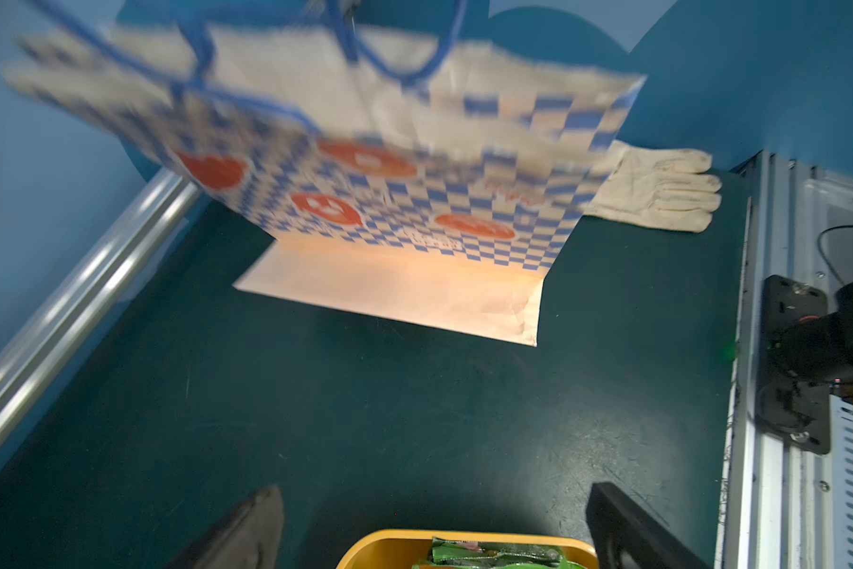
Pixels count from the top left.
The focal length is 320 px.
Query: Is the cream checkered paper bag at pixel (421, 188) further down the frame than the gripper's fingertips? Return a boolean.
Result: false
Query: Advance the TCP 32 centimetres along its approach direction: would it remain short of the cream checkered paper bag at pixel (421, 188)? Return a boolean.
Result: false
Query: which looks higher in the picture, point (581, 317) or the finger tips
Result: point (581, 317)
